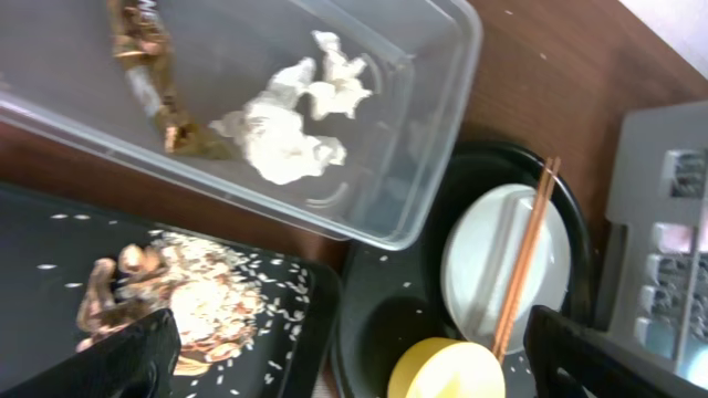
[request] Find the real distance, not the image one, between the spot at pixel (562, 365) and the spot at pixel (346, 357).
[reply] 0.282 metres
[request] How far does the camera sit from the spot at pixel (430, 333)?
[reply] 0.375 metres
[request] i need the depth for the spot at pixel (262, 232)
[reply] 0.301 metres
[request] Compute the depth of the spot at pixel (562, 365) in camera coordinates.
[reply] 0.080 metres
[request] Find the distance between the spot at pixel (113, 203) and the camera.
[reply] 0.256 metres
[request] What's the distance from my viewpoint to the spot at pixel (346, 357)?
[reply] 0.334 metres
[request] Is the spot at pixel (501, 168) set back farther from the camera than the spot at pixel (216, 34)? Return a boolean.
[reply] true
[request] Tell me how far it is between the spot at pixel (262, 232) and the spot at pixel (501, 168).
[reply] 0.276 metres
